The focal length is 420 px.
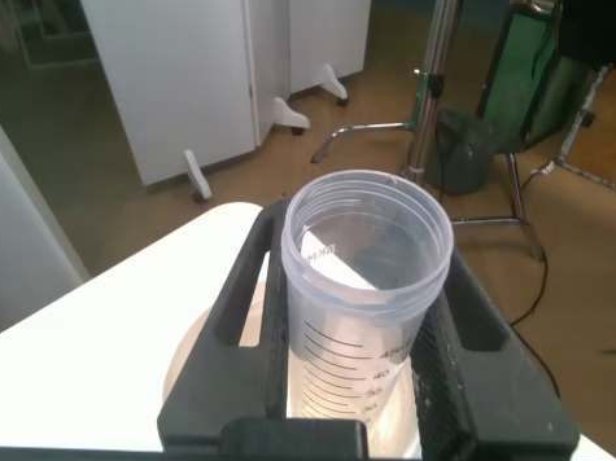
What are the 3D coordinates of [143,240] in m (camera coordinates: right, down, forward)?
(-0.488, 0.029, 1.246)

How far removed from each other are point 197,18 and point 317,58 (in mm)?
721

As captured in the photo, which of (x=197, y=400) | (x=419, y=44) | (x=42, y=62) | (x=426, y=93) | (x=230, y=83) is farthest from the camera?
(x=419, y=44)

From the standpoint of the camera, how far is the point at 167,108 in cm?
121.0

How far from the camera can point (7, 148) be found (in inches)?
27.49

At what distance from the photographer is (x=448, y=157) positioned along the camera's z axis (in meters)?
1.31

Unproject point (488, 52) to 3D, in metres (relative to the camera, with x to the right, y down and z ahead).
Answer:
(0.975, -0.964, 2.266)

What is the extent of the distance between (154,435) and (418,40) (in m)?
2.45

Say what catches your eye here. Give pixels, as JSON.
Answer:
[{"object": "clear graduated tube", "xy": [350, 360]}]

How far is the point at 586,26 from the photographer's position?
3.540ft

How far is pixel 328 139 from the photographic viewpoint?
150.2 cm

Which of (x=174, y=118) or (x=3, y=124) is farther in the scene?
(x=3, y=124)

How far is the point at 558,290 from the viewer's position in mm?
1133

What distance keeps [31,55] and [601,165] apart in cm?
248.9

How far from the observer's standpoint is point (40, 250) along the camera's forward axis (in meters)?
0.84

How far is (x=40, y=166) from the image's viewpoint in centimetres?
147.0

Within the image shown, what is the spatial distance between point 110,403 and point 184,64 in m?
1.13

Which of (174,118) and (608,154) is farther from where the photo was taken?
(608,154)
